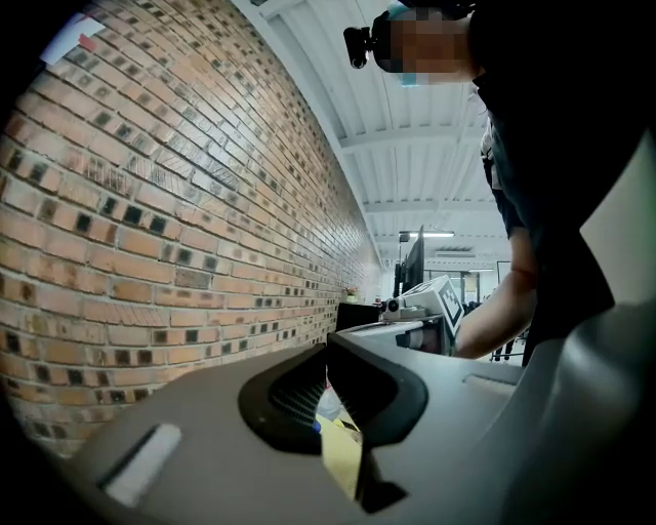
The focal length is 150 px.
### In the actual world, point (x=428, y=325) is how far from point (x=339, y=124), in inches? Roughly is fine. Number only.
86

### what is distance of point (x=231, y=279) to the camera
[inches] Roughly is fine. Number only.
20

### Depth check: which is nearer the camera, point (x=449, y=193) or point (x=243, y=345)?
point (x=243, y=345)

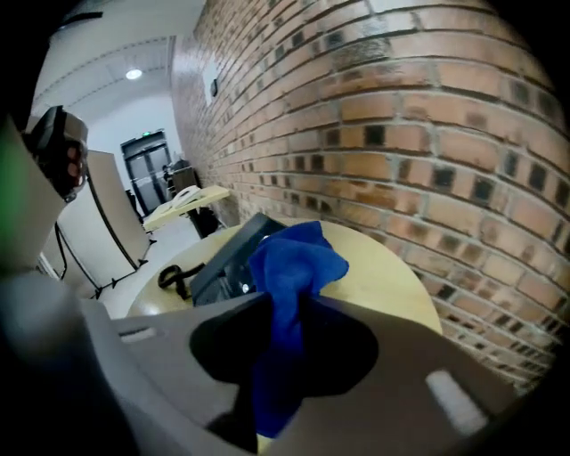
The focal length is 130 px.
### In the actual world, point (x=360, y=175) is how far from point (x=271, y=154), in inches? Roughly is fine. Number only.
13

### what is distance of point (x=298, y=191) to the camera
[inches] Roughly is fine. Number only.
18

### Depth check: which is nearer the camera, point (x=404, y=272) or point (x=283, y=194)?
point (x=404, y=272)

